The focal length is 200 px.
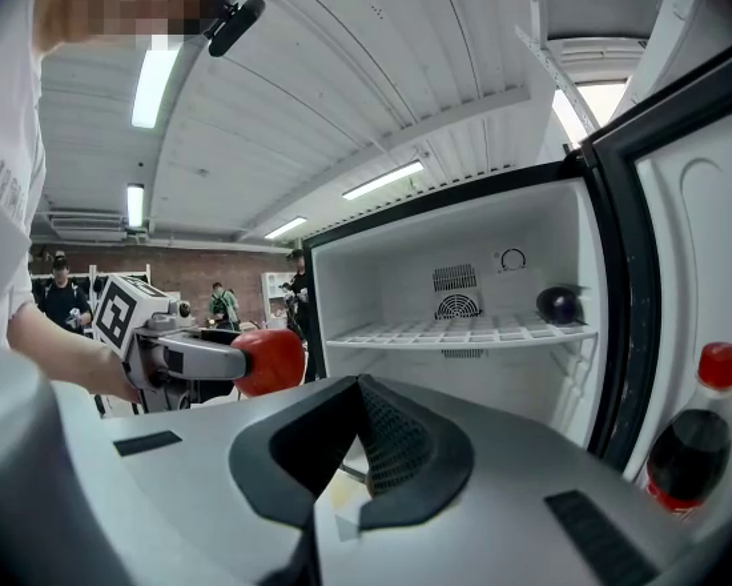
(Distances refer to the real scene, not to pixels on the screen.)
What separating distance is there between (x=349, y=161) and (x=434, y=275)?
2.53m

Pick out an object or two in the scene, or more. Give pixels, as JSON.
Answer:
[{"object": "dark round fruit", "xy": [558, 304]}]

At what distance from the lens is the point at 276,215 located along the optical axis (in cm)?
319.0

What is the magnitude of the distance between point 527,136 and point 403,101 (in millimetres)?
1923

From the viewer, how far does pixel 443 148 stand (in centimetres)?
226.3

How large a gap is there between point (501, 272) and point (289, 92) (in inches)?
81.56

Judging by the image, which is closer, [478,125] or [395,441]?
[395,441]

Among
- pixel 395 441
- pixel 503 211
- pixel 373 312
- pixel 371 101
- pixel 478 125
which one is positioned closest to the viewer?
pixel 395 441

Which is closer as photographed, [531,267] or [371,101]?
[531,267]

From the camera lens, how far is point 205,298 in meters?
3.54

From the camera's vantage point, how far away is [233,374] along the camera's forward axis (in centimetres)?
14.6

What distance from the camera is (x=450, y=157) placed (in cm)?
249.5

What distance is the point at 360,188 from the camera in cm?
251.8

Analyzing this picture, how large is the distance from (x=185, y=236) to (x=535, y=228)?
190.86 inches

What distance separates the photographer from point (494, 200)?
7.09 inches

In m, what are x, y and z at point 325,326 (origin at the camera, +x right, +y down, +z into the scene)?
(-0.068, 0.058, 0.333)

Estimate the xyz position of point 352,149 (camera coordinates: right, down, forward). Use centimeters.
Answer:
(-16.6, -178.2, 215.1)

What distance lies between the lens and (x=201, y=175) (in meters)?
1.88
